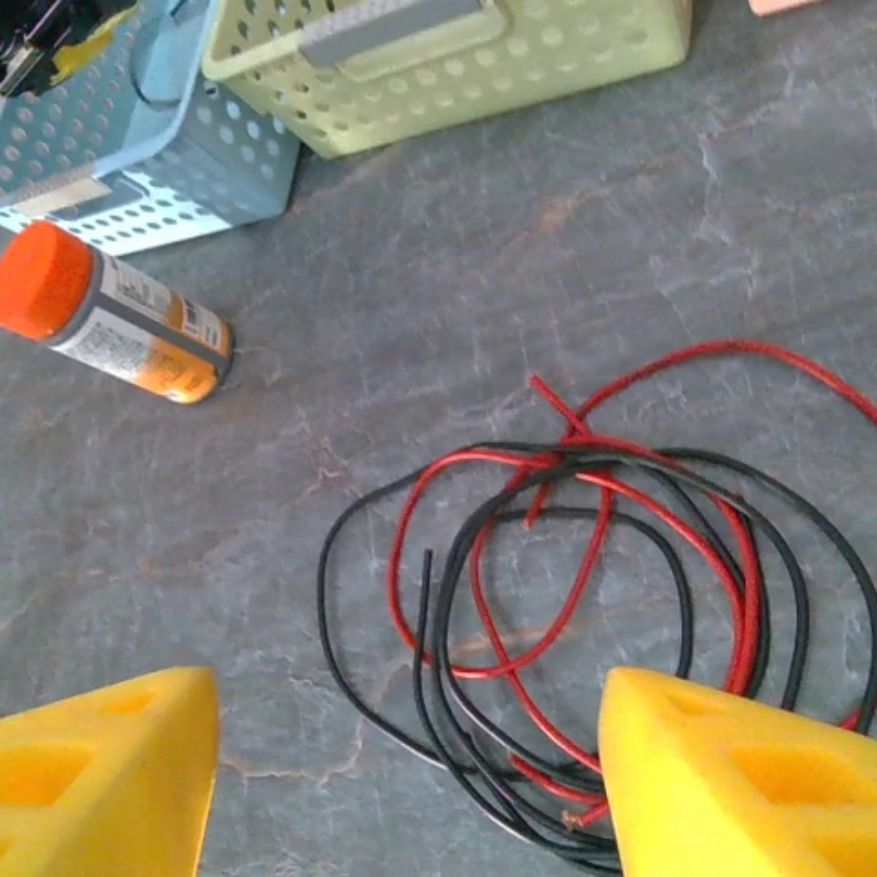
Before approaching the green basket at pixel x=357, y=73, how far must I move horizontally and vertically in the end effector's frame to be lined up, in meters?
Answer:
0.023 left / 0.078 up
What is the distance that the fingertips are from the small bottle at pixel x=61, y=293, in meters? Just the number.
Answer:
0.279
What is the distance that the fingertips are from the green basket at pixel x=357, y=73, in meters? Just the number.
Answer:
0.292
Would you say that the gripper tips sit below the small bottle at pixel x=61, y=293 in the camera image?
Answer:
yes
